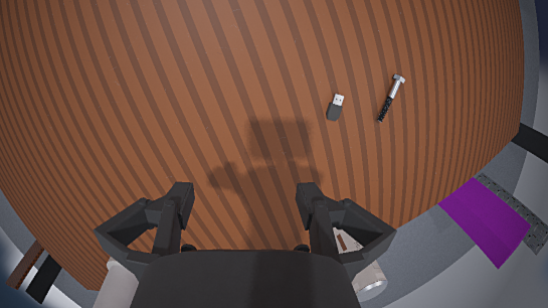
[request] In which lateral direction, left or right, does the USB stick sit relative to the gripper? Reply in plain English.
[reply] Right, no doubt.
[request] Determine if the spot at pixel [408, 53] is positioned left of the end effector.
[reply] No.
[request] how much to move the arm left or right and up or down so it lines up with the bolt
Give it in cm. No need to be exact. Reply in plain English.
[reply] About 18 centimeters to the right and 4 centimeters up.
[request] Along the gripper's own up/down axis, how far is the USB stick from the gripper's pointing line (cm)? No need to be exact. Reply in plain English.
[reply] The USB stick is 2 centimeters up.
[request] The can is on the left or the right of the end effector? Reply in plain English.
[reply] That's right.
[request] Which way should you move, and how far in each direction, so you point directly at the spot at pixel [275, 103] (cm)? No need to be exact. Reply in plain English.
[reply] Approximately 3 centimeters to the right and 2 centimeters up.
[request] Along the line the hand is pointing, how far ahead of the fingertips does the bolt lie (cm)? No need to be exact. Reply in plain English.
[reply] Roughly 13 centimeters ahead of the tips.
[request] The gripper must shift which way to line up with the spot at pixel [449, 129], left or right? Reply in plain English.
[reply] Right for the spot at pixel [449, 129].
